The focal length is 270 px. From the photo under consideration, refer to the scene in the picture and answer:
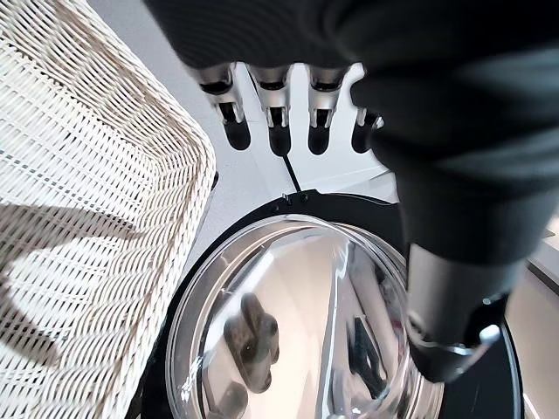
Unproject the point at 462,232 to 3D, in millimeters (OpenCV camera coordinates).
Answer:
(39, 2, 61)

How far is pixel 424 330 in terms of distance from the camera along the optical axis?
0.083 meters

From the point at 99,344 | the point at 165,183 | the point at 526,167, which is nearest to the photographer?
the point at 526,167

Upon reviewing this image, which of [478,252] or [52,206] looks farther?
[52,206]

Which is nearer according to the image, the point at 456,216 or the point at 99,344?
the point at 456,216

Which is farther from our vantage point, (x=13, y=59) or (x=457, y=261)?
(x=13, y=59)

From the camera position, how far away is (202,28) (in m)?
0.071

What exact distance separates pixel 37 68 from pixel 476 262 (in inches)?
15.26

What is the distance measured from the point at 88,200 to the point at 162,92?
0.135m

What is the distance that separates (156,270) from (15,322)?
0.367ft

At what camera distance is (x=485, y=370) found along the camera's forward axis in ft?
0.656

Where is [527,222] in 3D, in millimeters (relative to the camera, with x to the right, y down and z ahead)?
(50, -1, 56)

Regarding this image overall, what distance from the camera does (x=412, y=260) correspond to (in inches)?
2.95

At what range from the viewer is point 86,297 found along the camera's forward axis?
0.855 ft

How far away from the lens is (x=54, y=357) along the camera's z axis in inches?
9.09

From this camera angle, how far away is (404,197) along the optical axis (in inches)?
2.63

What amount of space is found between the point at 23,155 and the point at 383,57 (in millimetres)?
323

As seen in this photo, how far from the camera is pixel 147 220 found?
0.299 metres

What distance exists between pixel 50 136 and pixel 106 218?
0.302 ft

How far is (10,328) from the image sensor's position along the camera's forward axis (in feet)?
0.712

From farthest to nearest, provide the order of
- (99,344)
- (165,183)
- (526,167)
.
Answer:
(165,183), (99,344), (526,167)

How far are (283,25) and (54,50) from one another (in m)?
0.318

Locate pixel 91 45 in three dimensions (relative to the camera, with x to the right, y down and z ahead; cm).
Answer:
(-18.4, -17.0, 25.9)
